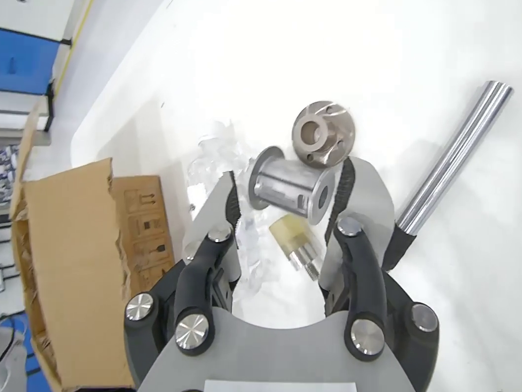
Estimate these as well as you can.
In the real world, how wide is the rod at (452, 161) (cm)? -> 1.5 centimetres
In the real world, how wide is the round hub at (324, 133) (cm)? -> 5.0 centimetres
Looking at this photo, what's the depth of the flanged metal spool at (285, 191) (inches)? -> 6.7 inches
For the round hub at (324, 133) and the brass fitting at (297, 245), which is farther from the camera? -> The brass fitting
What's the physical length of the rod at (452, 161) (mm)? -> 109 millimetres
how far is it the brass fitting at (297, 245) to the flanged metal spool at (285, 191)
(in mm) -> 59 millimetres
